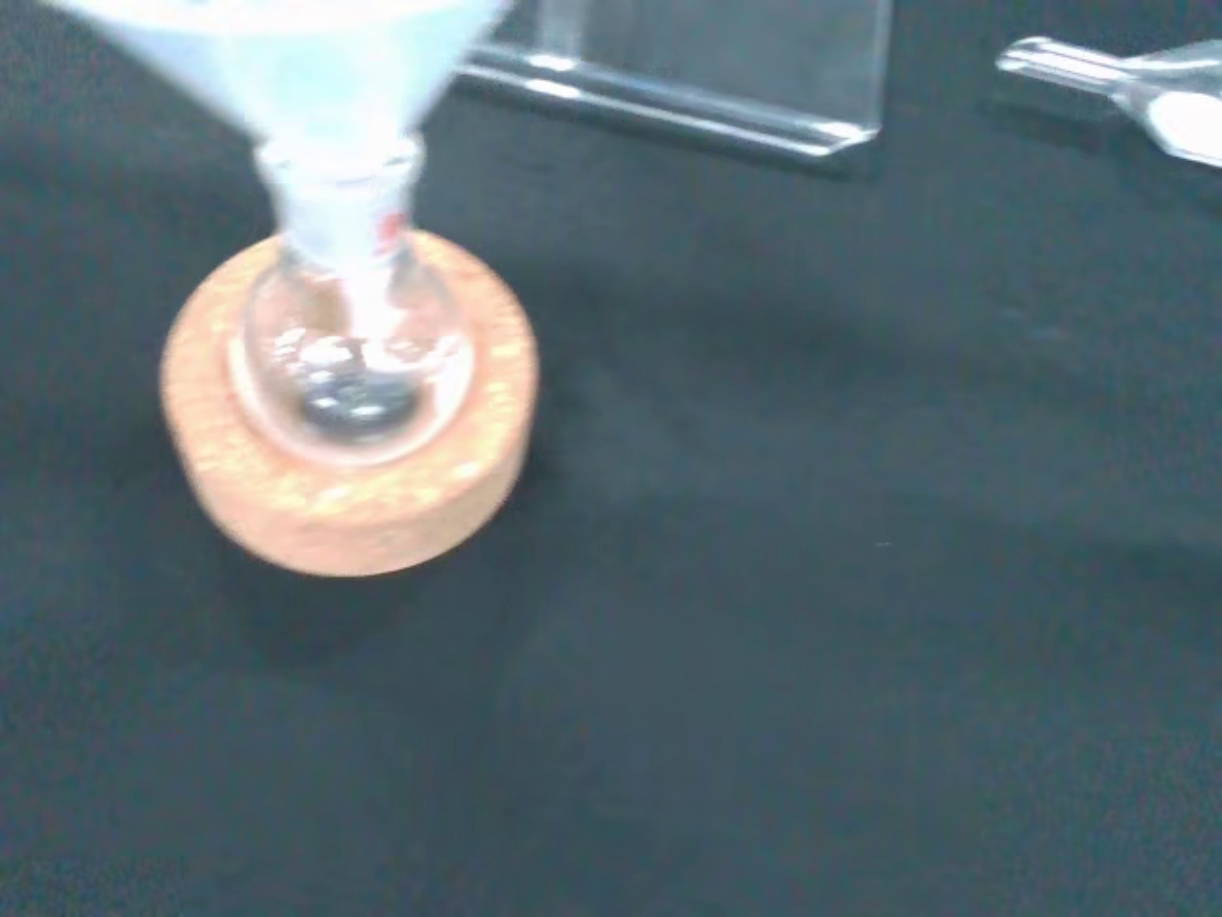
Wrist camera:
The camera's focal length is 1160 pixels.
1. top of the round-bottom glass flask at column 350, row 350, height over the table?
9.5 cm
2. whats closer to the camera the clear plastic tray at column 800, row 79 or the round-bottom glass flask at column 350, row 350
the round-bottom glass flask
